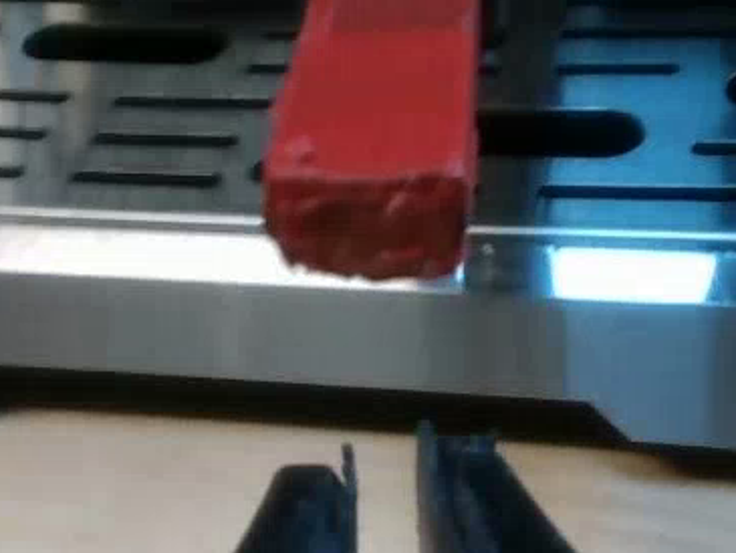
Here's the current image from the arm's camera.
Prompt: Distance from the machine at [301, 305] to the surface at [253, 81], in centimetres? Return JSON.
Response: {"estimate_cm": 8.3}

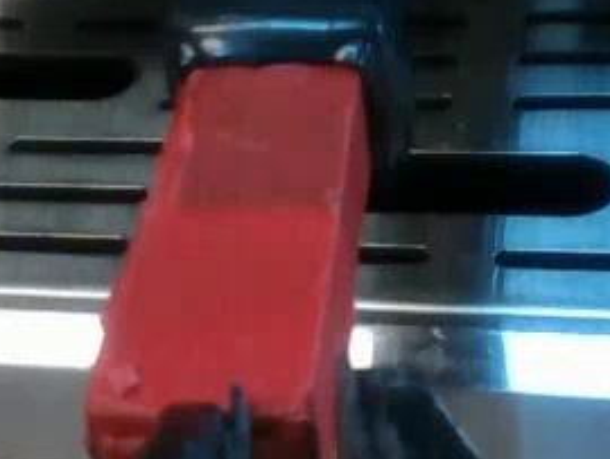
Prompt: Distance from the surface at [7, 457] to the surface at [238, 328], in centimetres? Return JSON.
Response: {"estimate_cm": 15.9}

